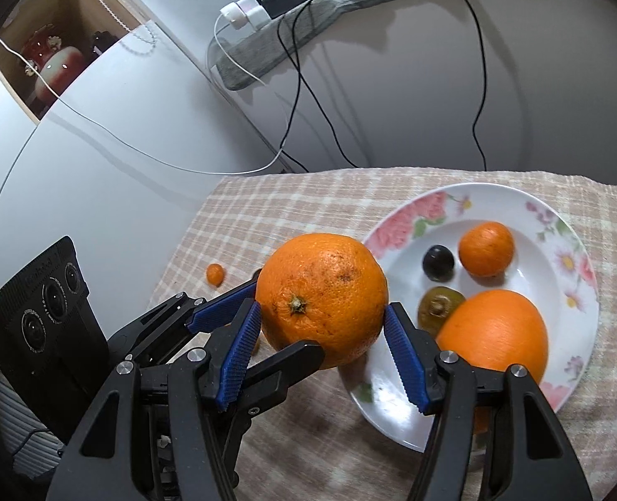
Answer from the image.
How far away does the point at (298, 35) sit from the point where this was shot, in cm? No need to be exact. 28
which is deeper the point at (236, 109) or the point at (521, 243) point at (236, 109)
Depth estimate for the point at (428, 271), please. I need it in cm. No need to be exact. 17
